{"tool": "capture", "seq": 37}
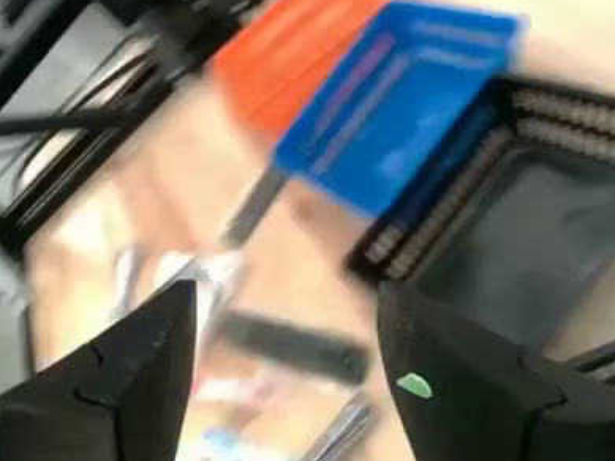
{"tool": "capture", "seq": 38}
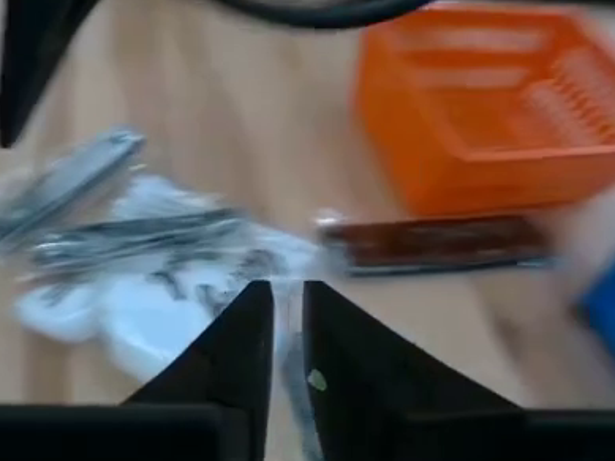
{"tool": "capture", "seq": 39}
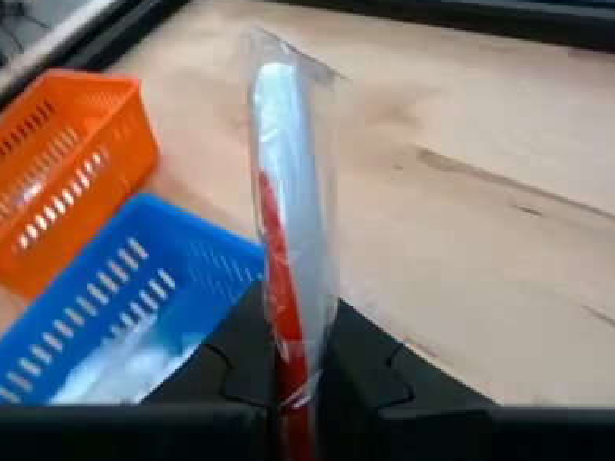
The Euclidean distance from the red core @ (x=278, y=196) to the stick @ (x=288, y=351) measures 2.4 cm.
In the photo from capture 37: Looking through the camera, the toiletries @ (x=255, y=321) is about 40.0 cm away.
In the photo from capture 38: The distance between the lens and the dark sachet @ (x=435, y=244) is 26.1 cm.
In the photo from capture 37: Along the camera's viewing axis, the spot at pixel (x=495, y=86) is 32.0 cm out.
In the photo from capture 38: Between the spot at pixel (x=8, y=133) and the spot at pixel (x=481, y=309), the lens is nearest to the spot at pixel (x=8, y=133).
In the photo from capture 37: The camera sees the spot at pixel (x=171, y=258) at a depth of 46.7 cm.
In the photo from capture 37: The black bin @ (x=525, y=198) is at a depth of 33.4 cm.
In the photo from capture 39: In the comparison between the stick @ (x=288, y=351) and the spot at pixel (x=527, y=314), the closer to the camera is the stick @ (x=288, y=351).
